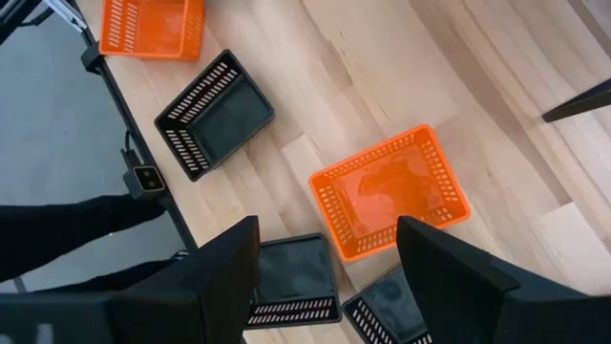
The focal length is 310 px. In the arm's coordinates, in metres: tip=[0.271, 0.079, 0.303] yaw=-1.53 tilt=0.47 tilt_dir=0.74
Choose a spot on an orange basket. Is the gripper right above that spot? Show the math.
Orange basket: at (391, 182)
Spot straight below the gripper: (386, 188)
Gap right in the picture ≈ 0.006 m
Gap up in the picture ≈ 0.008 m
Picture right, in the arm's axes = (cos(yaw), sin(yaw)) = (cos(-1.53), sin(-1.53)) = (0.041, -0.999)
Picture up, in the arm's axes = (-sin(yaw), cos(yaw)) = (0.999, 0.041)
Move = gap right * picture right + gap up * picture up = 0.006 * (0.041, -0.999) + 0.008 * (0.999, 0.041) = (0.008, -0.006) m
Target = tip + move = (0.271, 0.079) + (0.008, -0.006) = (0.279, 0.073) m
Length of the move = sqrt(0.008^2 + (-0.006)^2) = 0.010 m
Lined up (within 0.02 m)? 0.010 < 0.02, so yes
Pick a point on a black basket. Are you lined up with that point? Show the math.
Black basket: at (220, 111)
Spot straight below the gripper: (386, 188)
Gap right in the picture ≈ -0.250 m
Gap up in the picture ≈ 0.114 m
Picture right, in the arm's axes = (cos(yaw), sin(yaw)) = (cos(-1.53), sin(-1.53)) = (0.041, -0.999)
Picture up, in the arm's axes = (-sin(yaw), cos(yaw)) = (0.999, 0.041)
Move = gap right * picture right + gap up * picture up = -0.250 * (0.041, -0.999) + 0.114 * (0.999, 0.041) = (0.104, 0.254) m
Target = tip + move = (0.271, 0.079) + (0.104, 0.254) = (0.375, 0.333) m
Length of the move = sqrt(0.104^2 + 0.254^2) = 0.274 m
Lined up (within 0.02 m)? 0.274 >= 0.02, so no
